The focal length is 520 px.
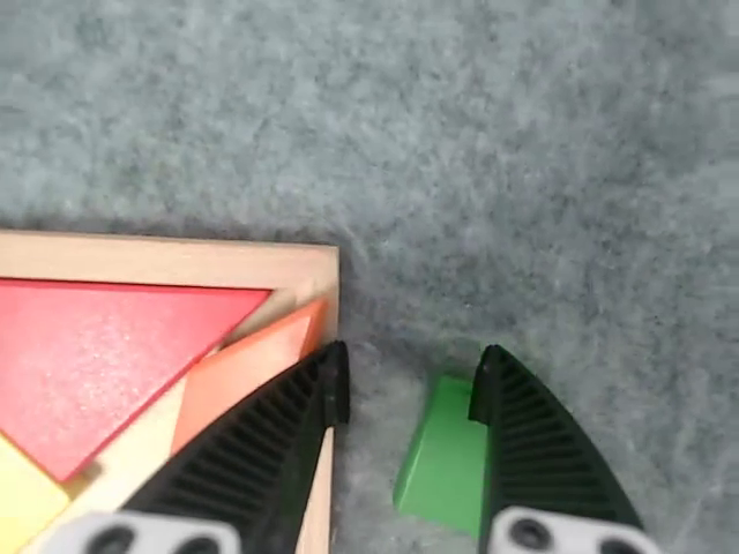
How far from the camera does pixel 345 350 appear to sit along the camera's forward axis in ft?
0.436

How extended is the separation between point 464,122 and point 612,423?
90mm

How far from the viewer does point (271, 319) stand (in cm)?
13.7

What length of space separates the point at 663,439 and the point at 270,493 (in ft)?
0.373

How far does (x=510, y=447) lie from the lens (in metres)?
0.094

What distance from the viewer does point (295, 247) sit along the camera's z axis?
0.130 metres

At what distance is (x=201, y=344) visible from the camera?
0.133 metres

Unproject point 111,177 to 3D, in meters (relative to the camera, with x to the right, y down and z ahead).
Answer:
(-0.064, -0.024, 0.133)

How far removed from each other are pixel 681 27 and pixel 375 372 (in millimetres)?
116

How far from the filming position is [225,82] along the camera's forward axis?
13.0 cm

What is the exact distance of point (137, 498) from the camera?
0.080m

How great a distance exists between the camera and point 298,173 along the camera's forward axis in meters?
0.133

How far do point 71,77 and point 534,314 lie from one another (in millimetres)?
131

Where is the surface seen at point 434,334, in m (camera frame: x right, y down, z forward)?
(0.019, 0.017, 0.139)

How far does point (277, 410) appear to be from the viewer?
104mm

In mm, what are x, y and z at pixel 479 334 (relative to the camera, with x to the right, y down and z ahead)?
(31, 16, 139)

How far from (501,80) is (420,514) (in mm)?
112

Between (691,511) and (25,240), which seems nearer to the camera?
(25,240)

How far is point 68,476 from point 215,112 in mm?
102
